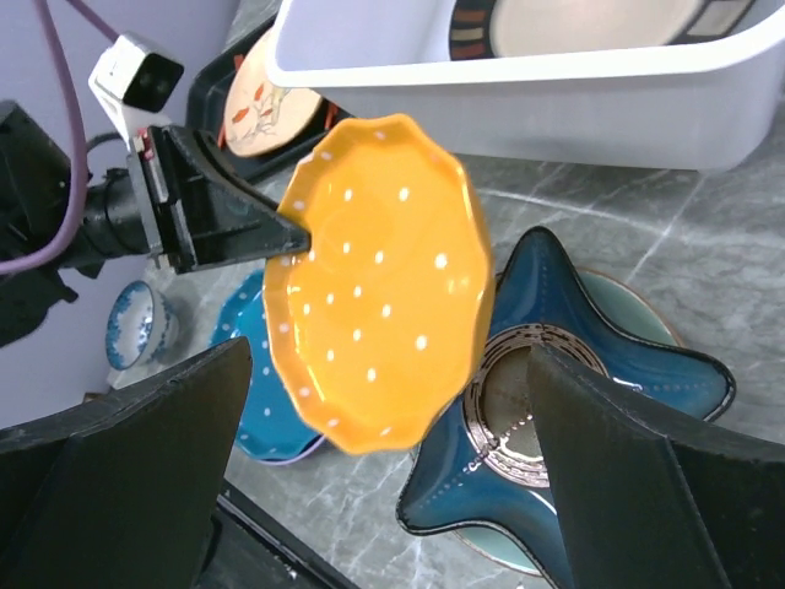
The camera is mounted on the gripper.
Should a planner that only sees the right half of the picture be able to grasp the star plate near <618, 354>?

yes

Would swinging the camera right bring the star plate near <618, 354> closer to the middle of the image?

yes

